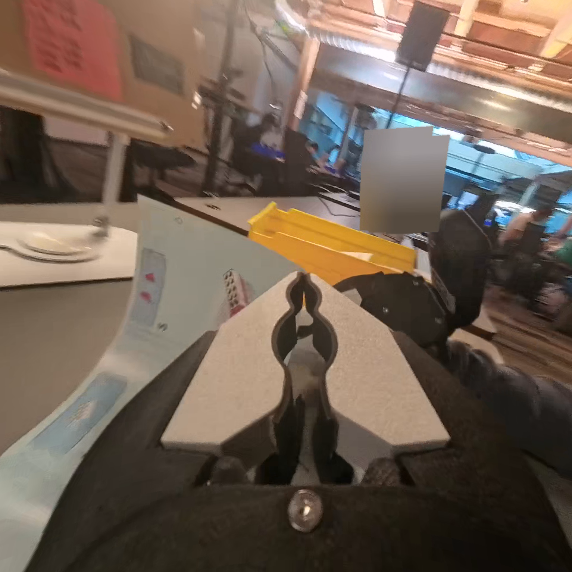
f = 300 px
Estimate the camera's range to the point at column 2, row 452.
[A] 16.6 cm
[B] 33.9 cm
[C] 69.0 cm
Answer: A
Need to know the nearer one: the point at column 182, row 261 or the point at column 154, row 417.
[A] the point at column 182, row 261
[B] the point at column 154, row 417
Answer: B
What is the depth value of the point at column 253, row 466?
[A] 3.7 cm
[B] 13.3 cm
[C] 7.0 cm
[D] 2.0 cm
Answer: C
How much distance separates the camera from the point at column 371, row 449?
[A] 2.0 cm
[B] 6.3 cm
[C] 4.3 cm
[D] 2.9 cm
Answer: B
What's the camera depth reading for the point at column 473, row 510?
[A] 4.8 cm
[B] 2.7 cm
[C] 0.8 cm
[D] 1.5 cm
Answer: A
